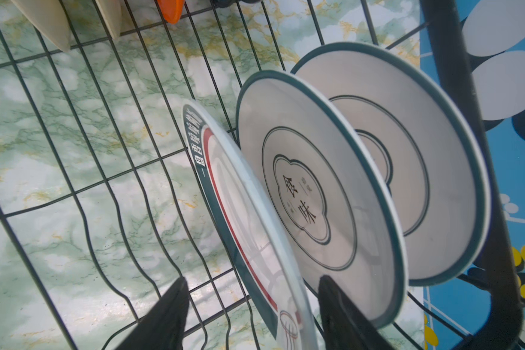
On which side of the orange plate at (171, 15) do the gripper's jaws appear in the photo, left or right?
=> right
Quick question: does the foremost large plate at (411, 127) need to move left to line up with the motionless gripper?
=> Yep.
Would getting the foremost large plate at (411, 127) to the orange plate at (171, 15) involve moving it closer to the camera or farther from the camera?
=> farther
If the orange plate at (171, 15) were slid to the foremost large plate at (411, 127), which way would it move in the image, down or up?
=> down
